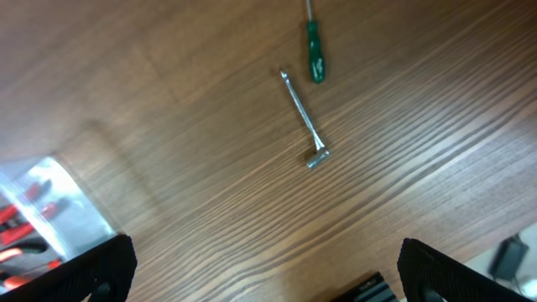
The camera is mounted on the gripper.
Operator: do i go right to grab the screwdriver? Reply YES or NO.
Robot: YES
Operator: Tell me how much farther the gripper must advance to line up with the screwdriver. (in centimeters) Tell me briefly.
Robot: I'd say 28.4 cm.
